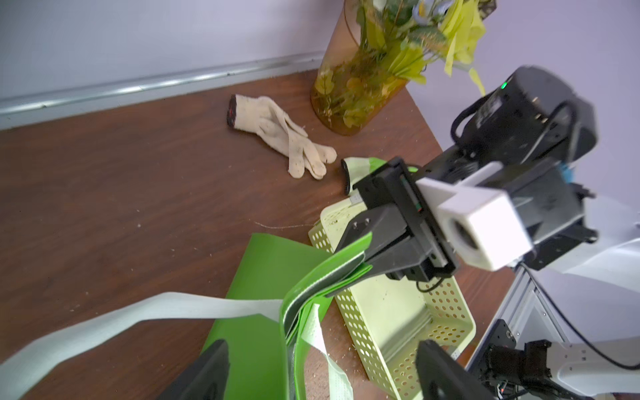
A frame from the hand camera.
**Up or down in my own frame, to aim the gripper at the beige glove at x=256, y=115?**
You'd move up.

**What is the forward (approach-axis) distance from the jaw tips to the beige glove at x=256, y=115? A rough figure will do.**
About 38 cm, forward only.

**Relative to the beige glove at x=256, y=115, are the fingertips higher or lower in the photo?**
In the photo, the fingertips appear lower than the beige glove at x=256, y=115.

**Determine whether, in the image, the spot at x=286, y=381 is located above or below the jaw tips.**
In the image, the spot at x=286, y=381 is below the jaw tips.

